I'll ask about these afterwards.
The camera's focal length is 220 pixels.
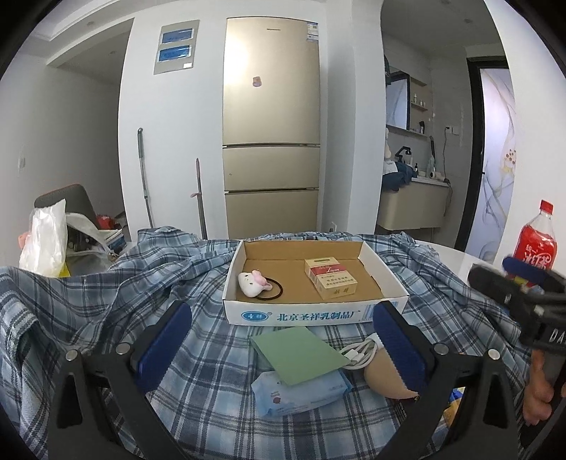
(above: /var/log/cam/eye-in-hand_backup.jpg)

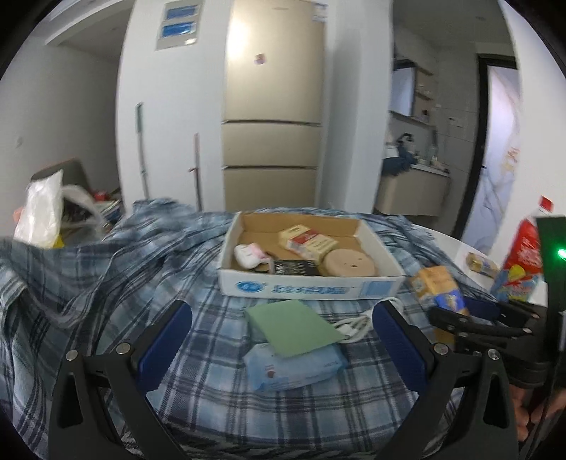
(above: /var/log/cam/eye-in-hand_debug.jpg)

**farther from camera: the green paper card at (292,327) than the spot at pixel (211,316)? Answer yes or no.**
No.

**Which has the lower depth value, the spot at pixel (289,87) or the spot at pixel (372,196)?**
The spot at pixel (289,87).

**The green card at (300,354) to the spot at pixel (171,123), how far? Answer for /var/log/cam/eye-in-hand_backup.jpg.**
1713mm.

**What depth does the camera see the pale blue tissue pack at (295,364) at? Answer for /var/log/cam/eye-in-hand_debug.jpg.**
161mm.

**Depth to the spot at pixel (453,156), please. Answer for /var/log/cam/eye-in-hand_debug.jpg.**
1483mm.

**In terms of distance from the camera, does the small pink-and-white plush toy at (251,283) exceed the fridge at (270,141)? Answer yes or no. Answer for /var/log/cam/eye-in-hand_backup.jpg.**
No.

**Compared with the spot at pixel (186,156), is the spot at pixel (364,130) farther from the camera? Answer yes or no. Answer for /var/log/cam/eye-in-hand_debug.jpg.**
No.

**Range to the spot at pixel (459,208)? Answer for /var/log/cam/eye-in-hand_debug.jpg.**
1523mm.

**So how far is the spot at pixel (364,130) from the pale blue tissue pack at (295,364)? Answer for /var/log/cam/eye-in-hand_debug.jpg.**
1383mm.

